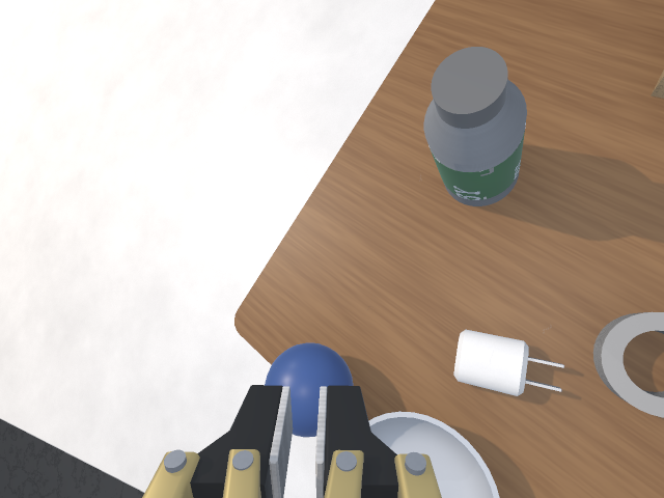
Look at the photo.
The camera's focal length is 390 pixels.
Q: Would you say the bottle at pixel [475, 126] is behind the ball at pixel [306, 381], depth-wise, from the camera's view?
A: No
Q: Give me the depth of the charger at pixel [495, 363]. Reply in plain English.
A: I'd estimate 21.7 centimetres.
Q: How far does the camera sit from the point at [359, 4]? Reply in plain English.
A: Approximately 31.9 centimetres.
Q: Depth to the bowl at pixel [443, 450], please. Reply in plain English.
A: Approximately 23.2 centimetres.
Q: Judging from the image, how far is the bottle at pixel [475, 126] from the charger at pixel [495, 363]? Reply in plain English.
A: Approximately 13.1 centimetres.
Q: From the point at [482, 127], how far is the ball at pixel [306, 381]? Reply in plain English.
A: The distance is about 16.2 centimetres.
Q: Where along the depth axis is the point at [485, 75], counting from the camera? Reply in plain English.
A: About 15.7 centimetres.
